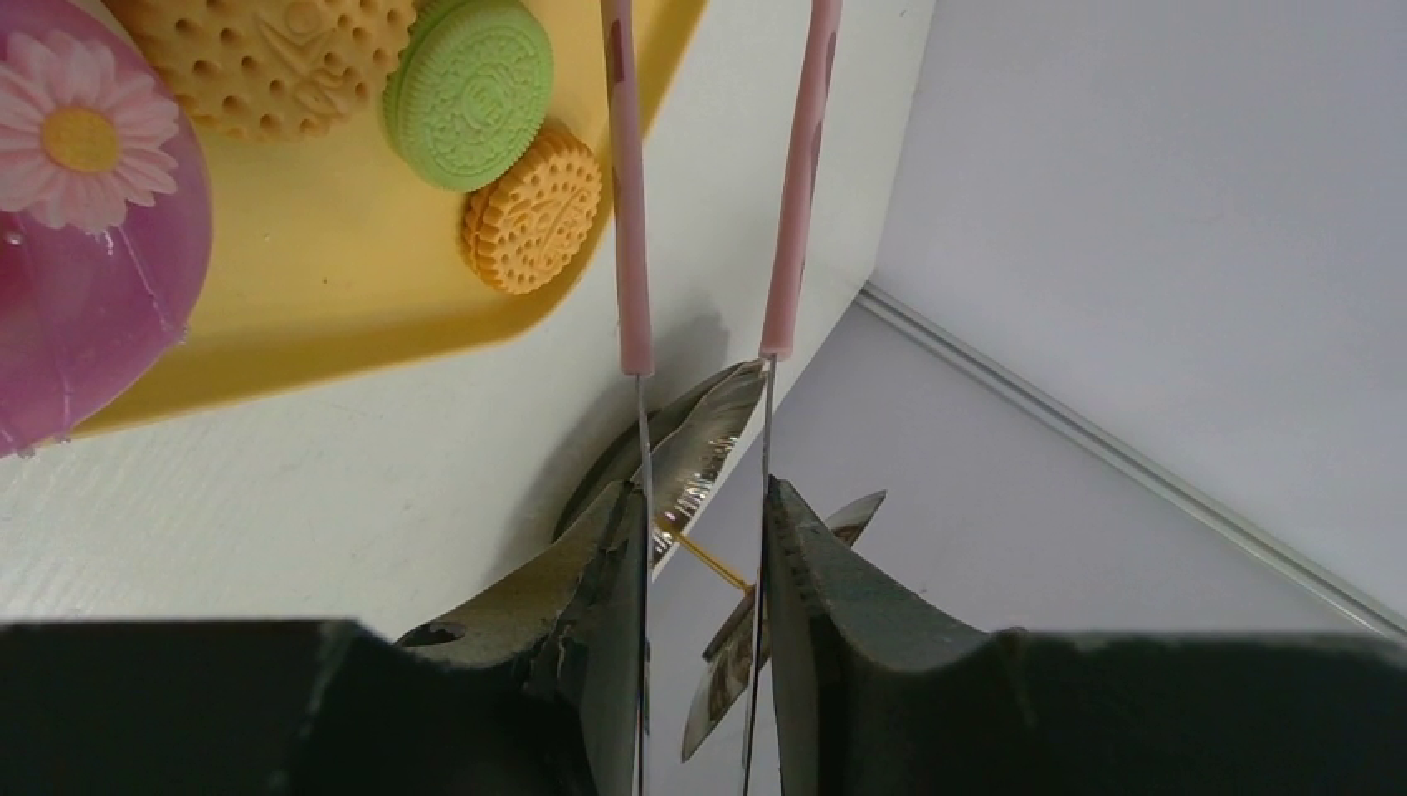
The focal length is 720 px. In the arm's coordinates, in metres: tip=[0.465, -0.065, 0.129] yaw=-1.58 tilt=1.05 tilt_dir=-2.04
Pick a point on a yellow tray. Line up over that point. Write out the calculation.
Yellow tray: at (344, 294)
Going straight down, the gripper lands at: (344, 261)
Gap right in the image ≈ -0.006 m
Gap up in the image ≈ -0.007 m
Image right, in the arm's axes = (cos(yaw), sin(yaw)) = (cos(-1.58), sin(-1.58)) = (-0.009, -1.000)
Image up, in the arm's axes = (-sin(yaw), cos(yaw)) = (1.000, -0.009)
Move = gap right × image right + gap up × image up = -0.006 × (-0.009, -1.000) + (-0.007) × (1.000, -0.009) = (-0.007, 0.006) m
Target = tip + move = (0.465, -0.065) + (-0.007, 0.006) = (0.458, -0.059) m
Length of the move = √((-0.007)² + 0.006²) = 0.009 m
Lined up before moving (within 0.02 m)? 0.009 < 0.02, so yes
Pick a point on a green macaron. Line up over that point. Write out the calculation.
Green macaron: at (467, 95)
Going straight down, the gripper lands at: (344, 261)
Gap right in the image ≈ 0.042 m
Gap up in the image ≈ 0.019 m
Image right, in the arm's axes = (cos(yaw), sin(yaw)) = (cos(-1.58), sin(-1.58)) = (-0.009, -1.000)
Image up, in the arm's axes = (-sin(yaw), cos(yaw)) = (1.000, -0.009)
Move = gap right × image right + gap up × image up = 0.042 × (-0.009, -1.000) + 0.019 × (1.000, -0.009) = (0.019, -0.042) m
Target = tip + move = (0.465, -0.065) + (0.019, -0.042) = (0.484, -0.107) m
Length of the move = √(0.019² + (-0.042)²) = 0.046 m
Lined up before moving (within 0.02 m)? 0.046 ≥ 0.02, so no
